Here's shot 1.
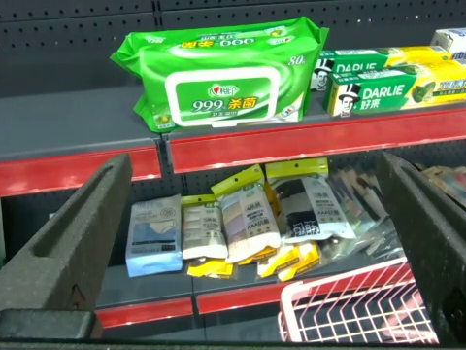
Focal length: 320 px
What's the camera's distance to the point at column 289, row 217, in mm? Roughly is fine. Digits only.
710
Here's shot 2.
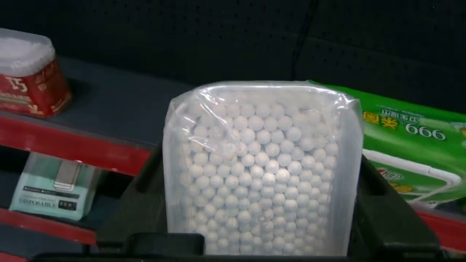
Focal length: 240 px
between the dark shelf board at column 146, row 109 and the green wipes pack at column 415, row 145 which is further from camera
dark shelf board
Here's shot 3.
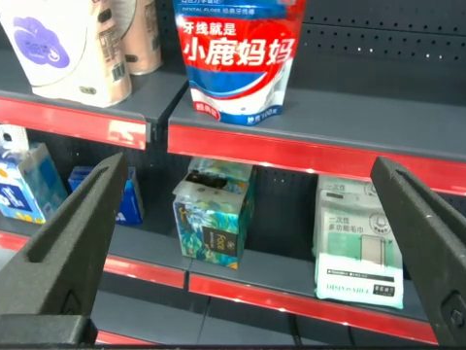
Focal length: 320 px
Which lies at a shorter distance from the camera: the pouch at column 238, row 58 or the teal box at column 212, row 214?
pouch
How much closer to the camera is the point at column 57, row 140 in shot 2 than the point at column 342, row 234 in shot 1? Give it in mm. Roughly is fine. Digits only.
402
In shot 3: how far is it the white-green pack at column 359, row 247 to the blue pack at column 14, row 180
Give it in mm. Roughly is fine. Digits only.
740
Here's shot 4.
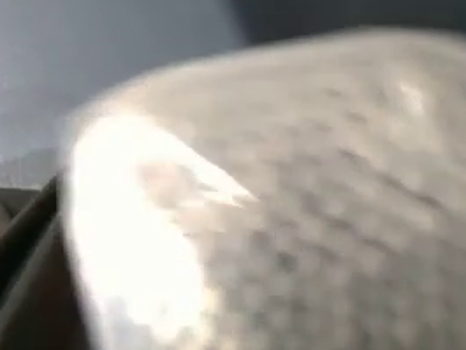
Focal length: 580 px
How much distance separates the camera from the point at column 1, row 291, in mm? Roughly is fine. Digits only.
95
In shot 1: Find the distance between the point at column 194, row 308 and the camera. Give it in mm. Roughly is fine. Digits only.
698
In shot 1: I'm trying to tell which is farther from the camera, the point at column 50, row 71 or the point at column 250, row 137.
point at column 50, row 71
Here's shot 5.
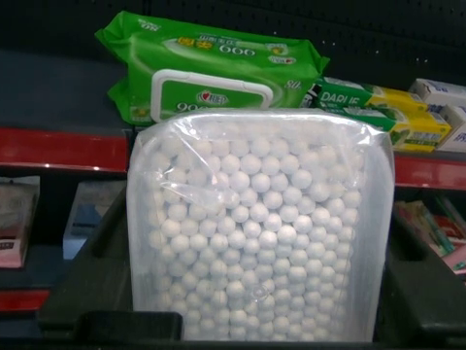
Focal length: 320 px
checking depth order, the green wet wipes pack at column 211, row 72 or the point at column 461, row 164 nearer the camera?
green wet wipes pack at column 211, row 72
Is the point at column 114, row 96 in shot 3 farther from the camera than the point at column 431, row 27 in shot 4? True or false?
true
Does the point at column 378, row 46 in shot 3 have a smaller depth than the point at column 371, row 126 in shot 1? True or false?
false
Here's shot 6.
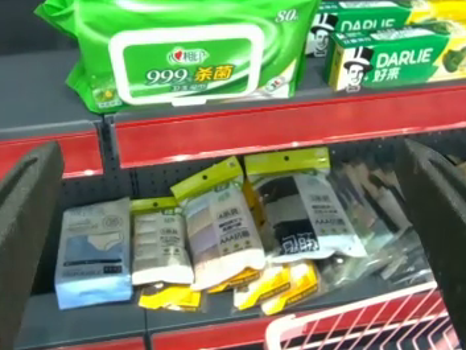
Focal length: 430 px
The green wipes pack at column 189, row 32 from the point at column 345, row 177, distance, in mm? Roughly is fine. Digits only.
613
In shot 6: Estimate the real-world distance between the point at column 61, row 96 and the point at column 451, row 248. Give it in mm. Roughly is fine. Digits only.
367
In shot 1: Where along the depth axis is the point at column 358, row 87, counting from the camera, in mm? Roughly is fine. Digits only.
388
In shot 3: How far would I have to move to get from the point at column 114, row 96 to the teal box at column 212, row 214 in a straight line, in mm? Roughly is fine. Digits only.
268
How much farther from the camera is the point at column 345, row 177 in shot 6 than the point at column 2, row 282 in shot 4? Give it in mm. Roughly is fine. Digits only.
769
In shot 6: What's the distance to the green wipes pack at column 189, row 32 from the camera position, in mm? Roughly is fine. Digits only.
316
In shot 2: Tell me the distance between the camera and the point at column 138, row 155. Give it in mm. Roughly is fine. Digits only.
293
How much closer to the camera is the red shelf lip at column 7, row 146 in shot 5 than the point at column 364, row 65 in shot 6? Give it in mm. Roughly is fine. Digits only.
92
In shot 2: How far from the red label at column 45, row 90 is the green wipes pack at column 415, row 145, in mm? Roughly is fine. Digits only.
386
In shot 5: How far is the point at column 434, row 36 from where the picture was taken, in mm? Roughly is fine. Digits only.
656
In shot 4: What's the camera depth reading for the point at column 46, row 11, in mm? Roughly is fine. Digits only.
195
